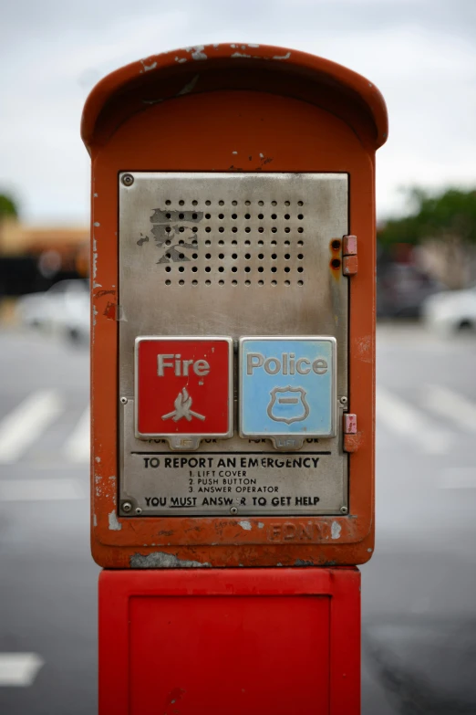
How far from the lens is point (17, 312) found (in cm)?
2697

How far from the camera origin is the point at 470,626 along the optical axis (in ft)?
14.0

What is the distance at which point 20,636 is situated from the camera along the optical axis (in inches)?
164

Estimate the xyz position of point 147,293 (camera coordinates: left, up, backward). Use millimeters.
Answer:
(239, 168, -2127)

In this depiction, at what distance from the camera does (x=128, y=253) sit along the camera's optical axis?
2.12 metres

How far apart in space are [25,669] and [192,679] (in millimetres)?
1996

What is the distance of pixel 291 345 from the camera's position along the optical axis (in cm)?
212

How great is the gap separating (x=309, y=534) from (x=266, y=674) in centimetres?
39

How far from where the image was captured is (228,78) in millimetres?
2090

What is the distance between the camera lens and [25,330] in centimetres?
2267

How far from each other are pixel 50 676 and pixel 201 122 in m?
2.78

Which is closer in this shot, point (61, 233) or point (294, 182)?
point (294, 182)

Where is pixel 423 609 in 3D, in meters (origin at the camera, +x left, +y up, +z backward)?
(-1.02, -1.39, -4.45)

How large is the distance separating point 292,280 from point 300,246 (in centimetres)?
9

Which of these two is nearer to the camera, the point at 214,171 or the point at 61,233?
the point at 214,171

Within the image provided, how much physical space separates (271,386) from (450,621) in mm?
2772

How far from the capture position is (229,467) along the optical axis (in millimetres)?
2152

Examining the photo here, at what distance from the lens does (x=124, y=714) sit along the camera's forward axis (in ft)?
7.09

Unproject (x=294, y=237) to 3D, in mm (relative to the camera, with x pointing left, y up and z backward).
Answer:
(-149, 318, -2145)

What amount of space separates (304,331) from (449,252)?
27708 millimetres
